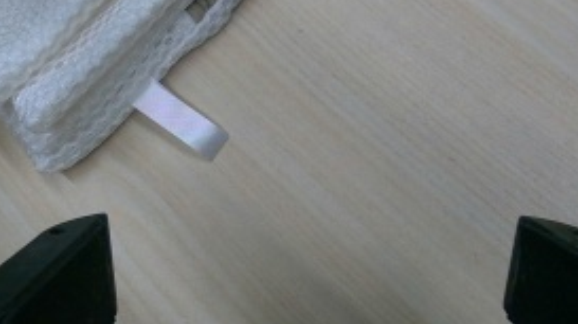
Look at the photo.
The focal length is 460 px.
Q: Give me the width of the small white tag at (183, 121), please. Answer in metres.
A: 0.011 m
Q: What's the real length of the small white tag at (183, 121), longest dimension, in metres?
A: 0.034 m
